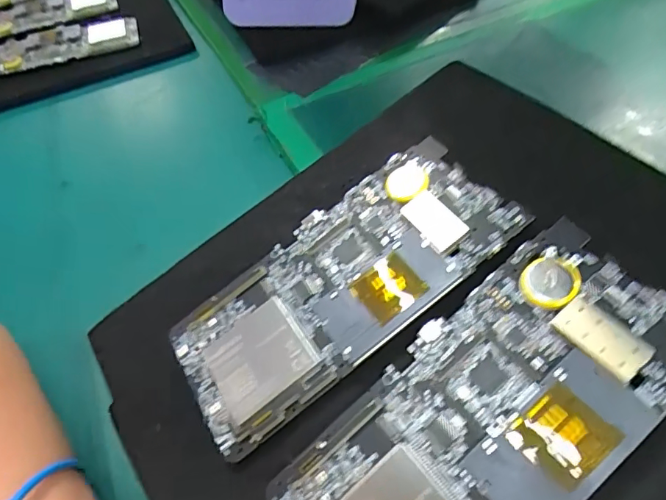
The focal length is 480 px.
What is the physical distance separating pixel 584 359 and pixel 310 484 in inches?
4.19

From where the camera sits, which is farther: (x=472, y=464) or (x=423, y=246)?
(x=423, y=246)

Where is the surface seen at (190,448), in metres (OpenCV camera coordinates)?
(-0.058, 0.081, 0.198)

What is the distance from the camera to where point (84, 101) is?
49.3 centimetres

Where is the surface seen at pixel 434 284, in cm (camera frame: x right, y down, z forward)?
(4.1, 1.4, 19.3)

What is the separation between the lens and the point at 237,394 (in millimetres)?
198

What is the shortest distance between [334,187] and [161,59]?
35.1 cm

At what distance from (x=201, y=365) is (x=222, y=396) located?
0.019 m

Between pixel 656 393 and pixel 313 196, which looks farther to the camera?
pixel 313 196

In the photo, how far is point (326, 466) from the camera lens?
0.175m

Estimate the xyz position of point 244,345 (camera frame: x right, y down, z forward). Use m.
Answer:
(-0.038, 0.041, 0.207)

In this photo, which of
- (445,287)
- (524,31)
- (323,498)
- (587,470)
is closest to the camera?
(587,470)

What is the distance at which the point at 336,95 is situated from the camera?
0.411 meters

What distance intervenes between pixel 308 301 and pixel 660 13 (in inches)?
20.57

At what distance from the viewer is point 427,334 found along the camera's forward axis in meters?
0.186

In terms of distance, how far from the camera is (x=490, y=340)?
176mm

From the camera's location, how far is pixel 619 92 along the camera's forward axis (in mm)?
561

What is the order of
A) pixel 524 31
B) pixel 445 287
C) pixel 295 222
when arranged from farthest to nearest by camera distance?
pixel 524 31 > pixel 295 222 > pixel 445 287

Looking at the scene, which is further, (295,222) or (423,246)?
(295,222)

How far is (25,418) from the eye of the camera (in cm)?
22.0

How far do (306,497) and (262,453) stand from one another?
25mm

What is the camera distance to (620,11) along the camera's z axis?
466 mm

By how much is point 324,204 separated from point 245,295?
2.26 inches
